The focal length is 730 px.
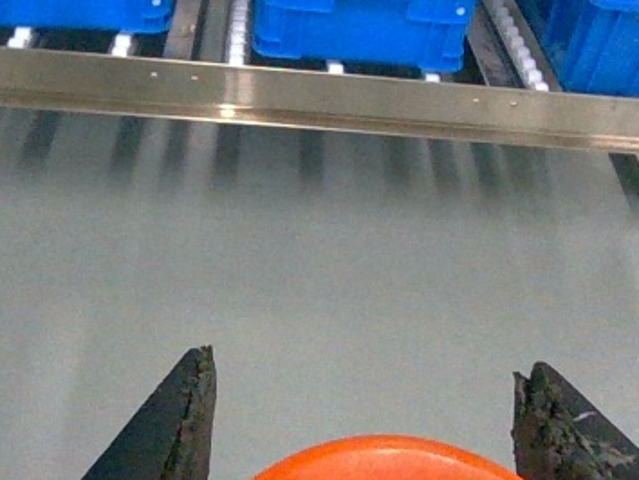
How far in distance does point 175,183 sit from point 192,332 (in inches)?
12.60

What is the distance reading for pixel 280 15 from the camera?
1020mm

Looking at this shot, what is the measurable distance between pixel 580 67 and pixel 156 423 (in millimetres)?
1115

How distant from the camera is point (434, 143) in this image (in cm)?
148.8

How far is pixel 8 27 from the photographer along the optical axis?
1.05 metres

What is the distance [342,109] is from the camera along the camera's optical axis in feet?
3.47

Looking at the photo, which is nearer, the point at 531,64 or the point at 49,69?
the point at 49,69

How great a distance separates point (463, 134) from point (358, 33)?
0.22m

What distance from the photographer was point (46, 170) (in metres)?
1.31

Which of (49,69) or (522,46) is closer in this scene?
(49,69)

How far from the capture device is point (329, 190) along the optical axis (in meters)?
1.37

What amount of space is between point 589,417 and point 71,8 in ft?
3.45

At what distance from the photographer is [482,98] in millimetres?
1057

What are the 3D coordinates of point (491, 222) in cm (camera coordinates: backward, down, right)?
(-137.7, -3.4, 32.2)

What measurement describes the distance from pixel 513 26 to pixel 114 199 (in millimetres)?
770

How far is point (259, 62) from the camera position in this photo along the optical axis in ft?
3.67

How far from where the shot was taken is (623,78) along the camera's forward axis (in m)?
1.09

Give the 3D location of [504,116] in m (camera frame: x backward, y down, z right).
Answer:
(-1.083, -0.186, 0.275)

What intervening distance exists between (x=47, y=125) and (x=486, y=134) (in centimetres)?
84.1

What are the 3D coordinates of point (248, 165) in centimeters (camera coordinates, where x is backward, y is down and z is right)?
(-138.6, -14.5, -14.0)
